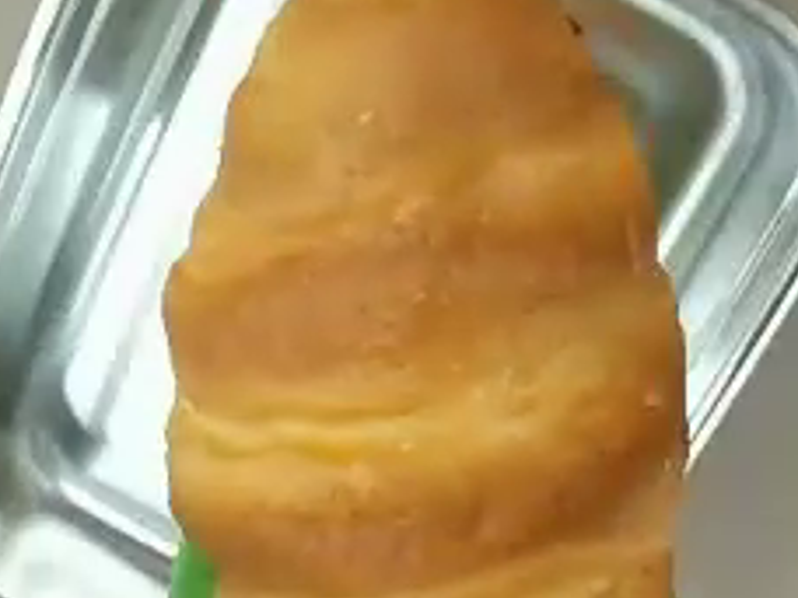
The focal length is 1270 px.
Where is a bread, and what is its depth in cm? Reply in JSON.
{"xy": [428, 438], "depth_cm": 9.9}
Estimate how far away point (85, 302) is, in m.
0.264
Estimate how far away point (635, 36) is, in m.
0.236
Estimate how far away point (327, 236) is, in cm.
10.0
